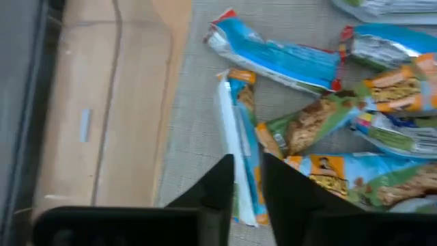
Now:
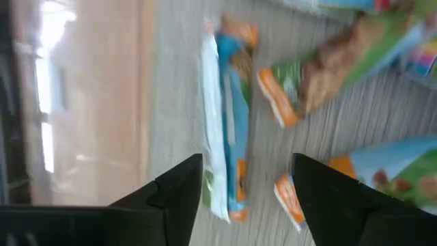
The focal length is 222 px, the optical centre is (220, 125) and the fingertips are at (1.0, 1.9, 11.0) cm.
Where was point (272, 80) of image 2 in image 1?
[266, 133]
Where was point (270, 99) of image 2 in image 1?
[264, 145]
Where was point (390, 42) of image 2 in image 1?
[341, 113]
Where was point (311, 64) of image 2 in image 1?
[293, 123]
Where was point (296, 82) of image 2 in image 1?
[283, 134]
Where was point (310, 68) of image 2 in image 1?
[292, 126]
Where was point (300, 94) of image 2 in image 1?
[286, 142]
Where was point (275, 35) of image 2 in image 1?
[268, 100]
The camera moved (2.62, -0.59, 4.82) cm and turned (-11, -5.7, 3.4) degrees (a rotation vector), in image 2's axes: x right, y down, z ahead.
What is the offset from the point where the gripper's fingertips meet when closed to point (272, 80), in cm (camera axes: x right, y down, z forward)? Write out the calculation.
Same point in image 1: (266, 133)
Lens distortion: small
Without the rotation = (266, 133) rotated by (11, 5.7, -3.4) degrees = (290, 86)
Parallax in x = 290 - 272 = 18 px
Pixels from centre = 290 - 220 = 70 px
Depth = (focal length * move right - pixels from centre * move ahead) / parallax = (222 * 2.62 - 70 * 4.82) / 18 = (581.64 - 337.4) / 18 = 244.24 / 18 = 13.6 cm
Right of the camera = (x - centre x) * depth / focal length = (272 - 220) * 13.6 / 222 = 3.2 cm
Down from the camera = (y - centre y) * depth / focal length = (80 - 125) * 13.6 / 222 = -2.8 cm
From the fingertips = (right, down, depth) - fingertips = (3.2, -2.8, 13.6) - (1.0, 1.9, 11.0) = (2.2, -4.7, 2.6) cm
Would the fingertips close on that exact spot? no
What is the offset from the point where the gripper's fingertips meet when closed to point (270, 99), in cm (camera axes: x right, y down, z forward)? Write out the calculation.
Same point in image 1: (264, 145)
Lens distortion: small
Without the rotation = (264, 145) rotated by (11, 5.7, -3.4) degrees = (288, 99)
Parallax in x = 288 - 270 = 18 px
Pixels from centre = 288 - 220 = 68 px
Depth = (focal length * move right - pixels from centre * move ahead) / parallax = (222 * 2.62 - 68 * 4.82) / 18 = (581.64 - 327.76) / 18 = 253.88 / 18 = 14.1 cm
Right of the camera = (x - centre x) * depth / focal length = (270 - 220) * 14.1 / 222 = 3.2 cm
Down from the camera = (y - centre y) * depth / focal length = (99 - 125) * 14.1 / 222 = -1.7 cm
From the fingertips = (right, down, depth) - fingertips = (3.2, -1.7, 14.1) - (1.0, 1.9, 11.0) = (2.2, -3.6, 3.1) cm
Would the fingertips close on that exact spot? no
